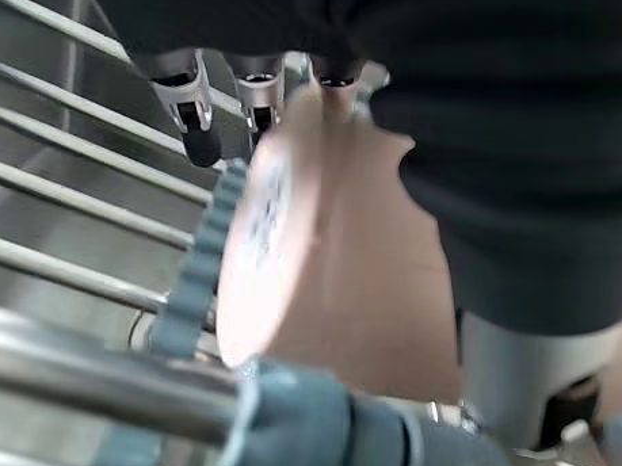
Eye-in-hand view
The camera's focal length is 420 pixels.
Question: how far away is the surface at 441,430 from the camera in this shot
Give it in cm.
Answer: Somewhere near 6.1 cm.

Question: Checking: how far is the surface at 424,262 from my camera right now (cm)?
Answer: Roughly 9.0 cm from the viewpoint.

Question: In three-dimensional space, how far apart are the surface at 401,304 and the surface at 441,228 (cm)?
Answer: Around 3.6 cm, point to point.

